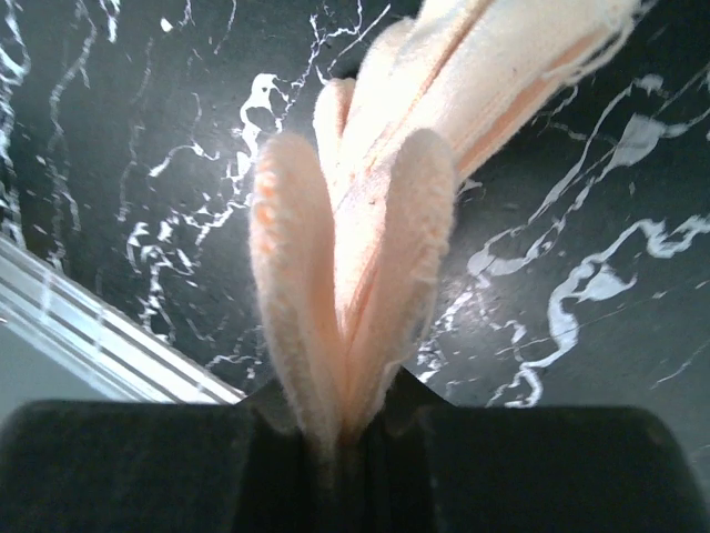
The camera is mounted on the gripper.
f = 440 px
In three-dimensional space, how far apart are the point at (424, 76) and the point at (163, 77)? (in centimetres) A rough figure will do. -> about 15 centimetres
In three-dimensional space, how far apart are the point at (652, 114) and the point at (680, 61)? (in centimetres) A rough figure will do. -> about 2 centimetres
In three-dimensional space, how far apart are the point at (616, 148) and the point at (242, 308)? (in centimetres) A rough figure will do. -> about 21 centimetres
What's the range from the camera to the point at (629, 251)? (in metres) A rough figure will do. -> about 0.18 metres
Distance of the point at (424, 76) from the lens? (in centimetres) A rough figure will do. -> about 13 centimetres
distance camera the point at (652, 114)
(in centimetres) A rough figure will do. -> about 16 centimetres
